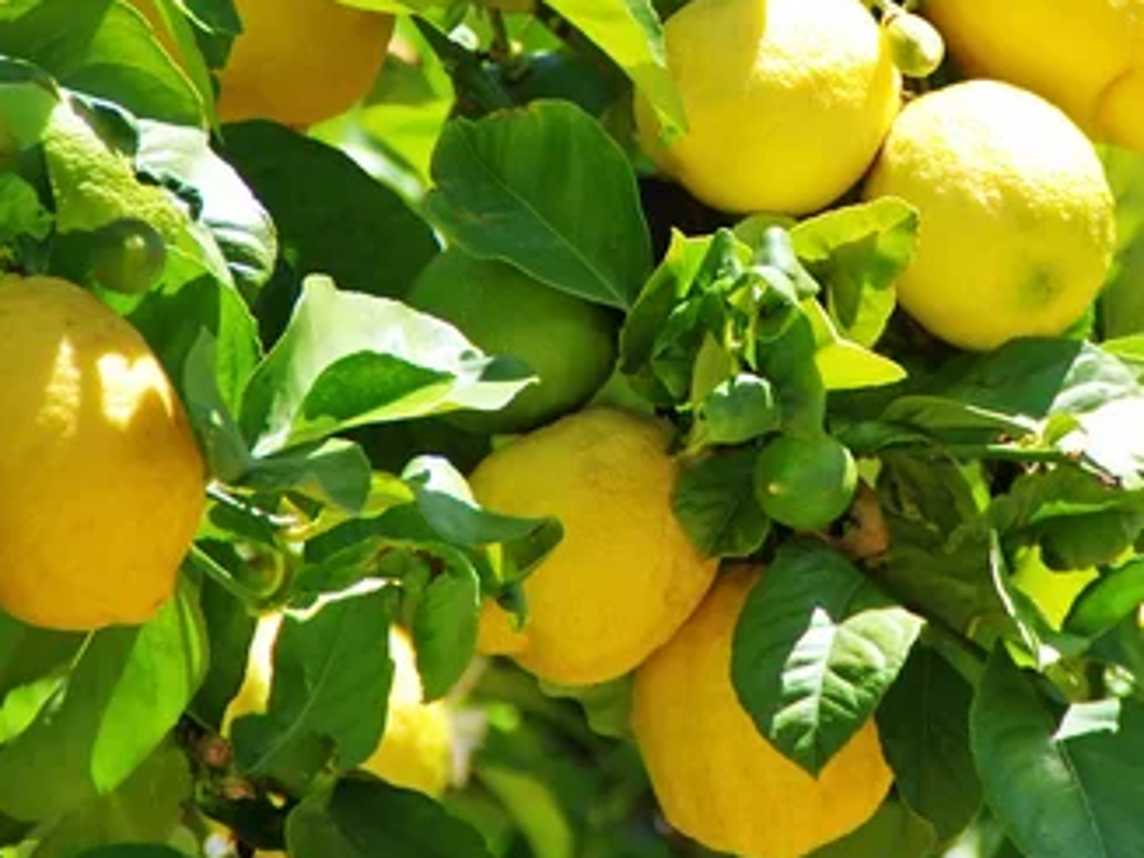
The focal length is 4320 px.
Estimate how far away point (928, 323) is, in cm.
101.5
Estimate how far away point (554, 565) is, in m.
0.98
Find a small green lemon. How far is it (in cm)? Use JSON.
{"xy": [519, 334], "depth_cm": 100.7}
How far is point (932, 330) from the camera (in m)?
1.02
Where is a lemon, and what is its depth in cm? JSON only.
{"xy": [57, 453], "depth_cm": 88.7}
